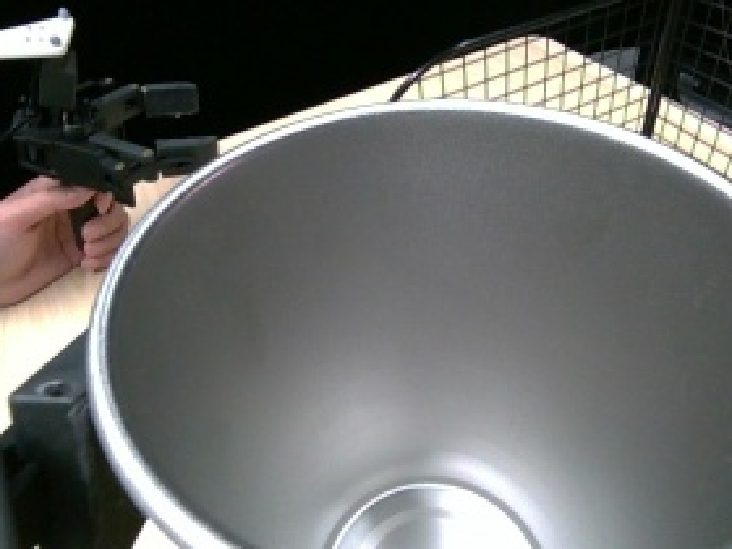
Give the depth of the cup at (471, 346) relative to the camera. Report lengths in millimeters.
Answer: 123
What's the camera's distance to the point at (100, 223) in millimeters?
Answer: 424
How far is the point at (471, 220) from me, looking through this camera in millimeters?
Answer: 111
